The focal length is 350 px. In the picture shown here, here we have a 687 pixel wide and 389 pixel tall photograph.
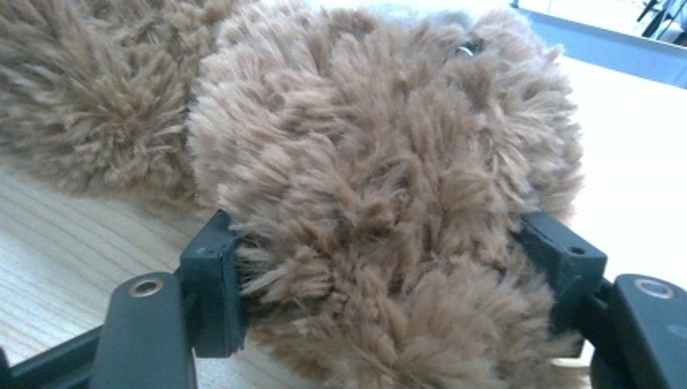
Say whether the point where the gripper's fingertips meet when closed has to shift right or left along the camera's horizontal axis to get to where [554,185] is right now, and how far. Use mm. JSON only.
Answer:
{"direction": "right", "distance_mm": 40}

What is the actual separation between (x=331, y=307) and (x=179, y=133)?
0.235 feet

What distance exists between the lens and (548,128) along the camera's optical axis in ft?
0.26

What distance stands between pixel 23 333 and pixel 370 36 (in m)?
0.15

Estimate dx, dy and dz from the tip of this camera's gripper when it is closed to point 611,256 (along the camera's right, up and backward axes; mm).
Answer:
(133, -27, -72)

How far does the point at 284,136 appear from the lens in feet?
0.26

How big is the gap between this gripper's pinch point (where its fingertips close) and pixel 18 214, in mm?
156

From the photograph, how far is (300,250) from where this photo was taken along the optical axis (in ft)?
0.24

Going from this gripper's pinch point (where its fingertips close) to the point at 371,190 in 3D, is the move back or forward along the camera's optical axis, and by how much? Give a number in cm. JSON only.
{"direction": "back", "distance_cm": 3.9}

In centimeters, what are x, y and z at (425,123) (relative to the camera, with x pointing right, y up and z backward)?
(1.8, 1.5, -7.6)

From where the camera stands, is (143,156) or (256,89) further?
(143,156)

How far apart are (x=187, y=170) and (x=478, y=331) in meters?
0.09

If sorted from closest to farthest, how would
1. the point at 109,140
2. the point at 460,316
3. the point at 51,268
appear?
the point at 460,316
the point at 109,140
the point at 51,268

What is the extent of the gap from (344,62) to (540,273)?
0.06 m

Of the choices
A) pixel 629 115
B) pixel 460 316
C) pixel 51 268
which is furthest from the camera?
pixel 629 115

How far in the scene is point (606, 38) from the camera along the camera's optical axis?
1357 millimetres

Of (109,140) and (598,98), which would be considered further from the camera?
(598,98)

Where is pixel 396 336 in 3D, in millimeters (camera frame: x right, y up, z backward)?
(10, -27, -66)

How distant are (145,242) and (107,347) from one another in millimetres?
114

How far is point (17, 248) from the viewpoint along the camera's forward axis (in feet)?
0.46

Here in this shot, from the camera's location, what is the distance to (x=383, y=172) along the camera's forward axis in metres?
0.07

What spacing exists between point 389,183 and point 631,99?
400mm

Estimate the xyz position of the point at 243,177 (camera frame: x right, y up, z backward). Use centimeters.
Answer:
(-2.1, 0.4, -7.6)

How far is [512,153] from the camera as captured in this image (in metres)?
0.08

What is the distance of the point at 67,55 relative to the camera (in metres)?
0.10

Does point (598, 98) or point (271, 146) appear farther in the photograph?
point (598, 98)

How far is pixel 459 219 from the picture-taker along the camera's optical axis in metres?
0.07
